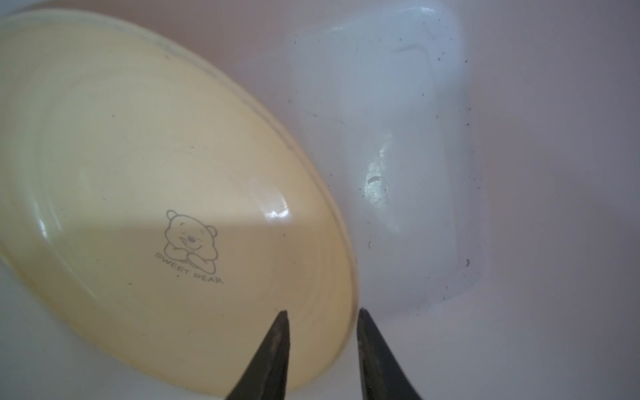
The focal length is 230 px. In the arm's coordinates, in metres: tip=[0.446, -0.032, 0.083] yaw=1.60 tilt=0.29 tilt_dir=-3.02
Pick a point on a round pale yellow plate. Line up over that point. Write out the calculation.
Round pale yellow plate: pixel (172, 228)
Spot straight below the gripper: (321, 254)
Gap right in the picture ≈ -0.095 m
Gap up in the picture ≈ 0.021 m
Picture right, in the arm's axes = (cos(yaw), sin(yaw)) = (cos(1.60), sin(1.60)) = (-0.029, 1.000)
Picture up, in the arm's axes = (-sin(yaw), cos(yaw)) = (-1.000, -0.029)
Move = gap right · picture right + gap up · picture up = -0.095 · (-0.029, 1.000) + 0.021 · (-1.000, -0.029) = (-0.018, -0.096) m
Goal = tip + move = (0.446, -0.032) + (-0.018, -0.096) = (0.428, -0.128) m
Length of the move = √((-0.018)² + (-0.096)²) = 0.098 m
Lined up before moving (within 0.02 m)? 0.098 ≥ 0.02, so no
